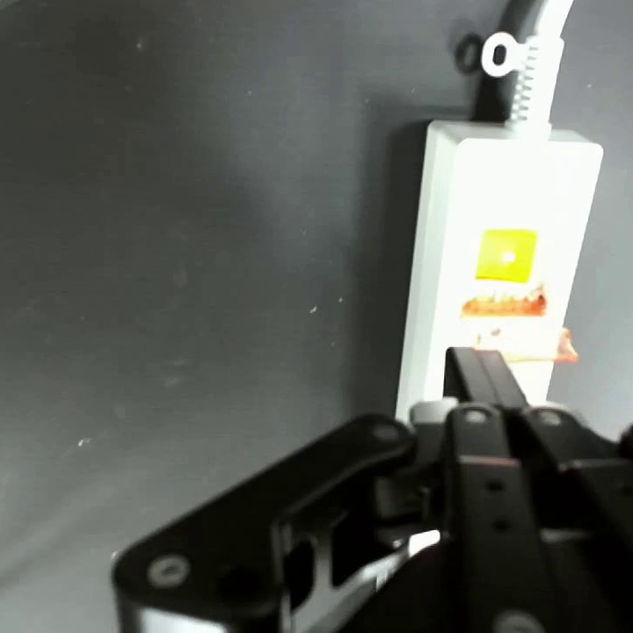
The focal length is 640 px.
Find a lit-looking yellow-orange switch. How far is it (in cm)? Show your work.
Pixel: (505, 255)
Opposite edges: (478, 253), (533, 257)
Apparent size = sqrt((533 - 478)^2 + (257 - 253)^2) = 55 px
Real size: about 2.0 cm
Distance from the camera = focal length * real size / apparent size = 640 * 2.0 / 55 = 23.3 cm
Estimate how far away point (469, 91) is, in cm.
23.0
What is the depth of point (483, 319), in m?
0.228
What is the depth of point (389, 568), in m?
0.121
